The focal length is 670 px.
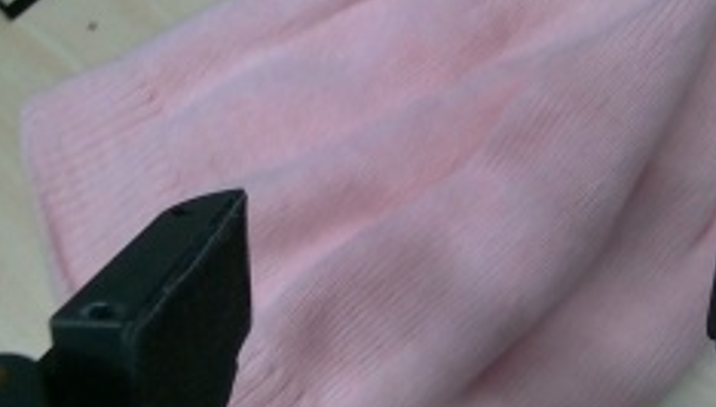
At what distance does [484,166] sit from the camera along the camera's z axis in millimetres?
162

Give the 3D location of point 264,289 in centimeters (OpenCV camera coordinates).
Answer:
(-2.3, 2.2, 17.2)

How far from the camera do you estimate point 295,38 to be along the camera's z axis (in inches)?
8.25

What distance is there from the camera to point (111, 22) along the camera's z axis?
267 mm

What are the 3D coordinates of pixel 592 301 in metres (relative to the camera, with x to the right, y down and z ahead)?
(0.058, 0.024, 0.162)

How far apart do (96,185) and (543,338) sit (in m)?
0.136

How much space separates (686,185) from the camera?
165 mm

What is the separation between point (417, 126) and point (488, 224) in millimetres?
34

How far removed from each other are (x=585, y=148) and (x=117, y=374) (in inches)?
4.85

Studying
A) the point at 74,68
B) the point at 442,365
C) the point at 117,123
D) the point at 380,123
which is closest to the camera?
the point at 442,365

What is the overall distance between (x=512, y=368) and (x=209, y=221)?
3.87 inches

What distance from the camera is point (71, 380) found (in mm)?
68

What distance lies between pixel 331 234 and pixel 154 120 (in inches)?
2.90

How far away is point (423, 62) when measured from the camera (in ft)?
0.625

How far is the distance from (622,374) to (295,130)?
4.27 inches

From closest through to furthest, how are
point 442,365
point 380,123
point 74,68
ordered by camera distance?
point 442,365, point 380,123, point 74,68

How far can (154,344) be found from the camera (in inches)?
2.74

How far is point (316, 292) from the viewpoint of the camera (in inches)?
6.37

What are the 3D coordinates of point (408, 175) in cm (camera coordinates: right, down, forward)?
(1.3, -0.7, 17.2)

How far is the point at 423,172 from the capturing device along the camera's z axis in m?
0.171

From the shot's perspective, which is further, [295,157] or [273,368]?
[295,157]

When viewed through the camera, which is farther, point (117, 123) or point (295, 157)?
point (117, 123)
